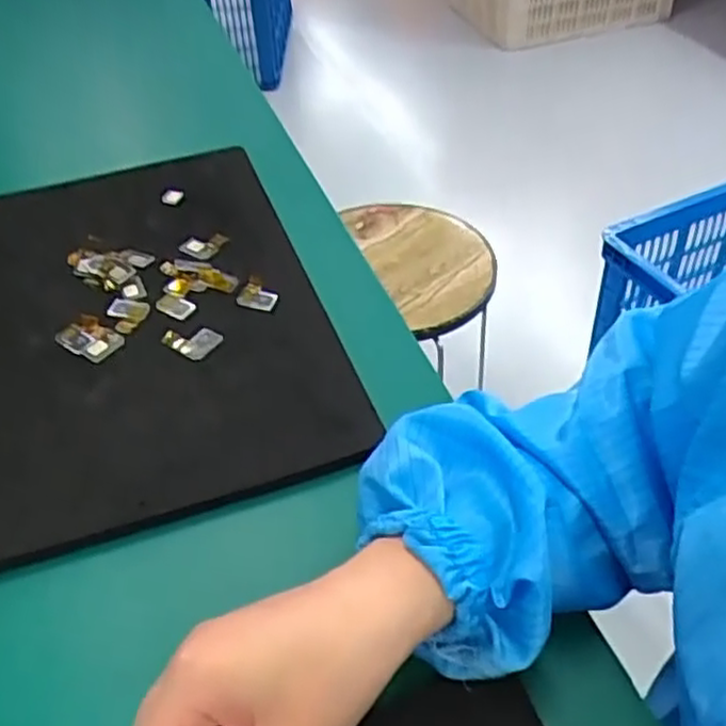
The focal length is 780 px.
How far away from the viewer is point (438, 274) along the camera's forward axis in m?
1.044

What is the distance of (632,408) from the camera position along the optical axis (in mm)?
357

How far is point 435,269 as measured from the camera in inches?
41.31

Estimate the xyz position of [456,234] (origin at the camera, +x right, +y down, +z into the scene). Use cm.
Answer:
(12.8, -17.6, 106.2)

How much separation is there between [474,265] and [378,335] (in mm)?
530

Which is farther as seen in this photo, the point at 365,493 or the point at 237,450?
the point at 237,450

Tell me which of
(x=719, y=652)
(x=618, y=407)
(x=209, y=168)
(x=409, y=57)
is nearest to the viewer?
(x=719, y=652)

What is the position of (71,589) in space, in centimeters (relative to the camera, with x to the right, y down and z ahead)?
(-14.3, 11.1, 38.2)

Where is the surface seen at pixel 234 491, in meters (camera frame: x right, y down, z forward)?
(-0.069, 0.069, 0.414)

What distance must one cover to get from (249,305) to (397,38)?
2356 millimetres

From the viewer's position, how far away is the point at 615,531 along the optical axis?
343mm

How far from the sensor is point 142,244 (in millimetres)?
580

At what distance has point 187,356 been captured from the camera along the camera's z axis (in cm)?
49.5

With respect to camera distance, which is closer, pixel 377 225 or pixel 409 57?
pixel 377 225

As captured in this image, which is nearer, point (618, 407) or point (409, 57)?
point (618, 407)

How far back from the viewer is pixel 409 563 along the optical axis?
303mm

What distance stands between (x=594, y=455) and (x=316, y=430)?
0.163 m

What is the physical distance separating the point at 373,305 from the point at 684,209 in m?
0.784

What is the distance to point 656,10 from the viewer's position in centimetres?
228.3

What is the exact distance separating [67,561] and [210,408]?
4.62 inches

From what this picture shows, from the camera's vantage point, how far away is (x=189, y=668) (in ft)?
0.916

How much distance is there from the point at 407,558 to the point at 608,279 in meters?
0.922

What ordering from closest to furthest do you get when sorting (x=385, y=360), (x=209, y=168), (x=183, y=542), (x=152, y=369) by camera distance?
1. (x=183, y=542)
2. (x=152, y=369)
3. (x=385, y=360)
4. (x=209, y=168)
